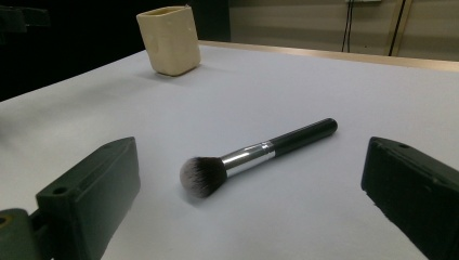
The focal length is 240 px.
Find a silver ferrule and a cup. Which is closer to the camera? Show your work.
Silver ferrule: pixel (247, 157), depth ≈ 21.2 cm
Cup: pixel (166, 23), depth ≈ 38.9 cm
Depths: 21.2 < 38.9
Answer: silver ferrule
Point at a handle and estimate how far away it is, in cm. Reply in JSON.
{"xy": [289, 142], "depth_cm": 22.5}
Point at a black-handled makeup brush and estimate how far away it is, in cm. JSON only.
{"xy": [206, 171], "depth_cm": 19.5}
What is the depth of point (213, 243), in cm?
16.7
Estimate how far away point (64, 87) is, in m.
0.48
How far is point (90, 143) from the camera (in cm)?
29.2
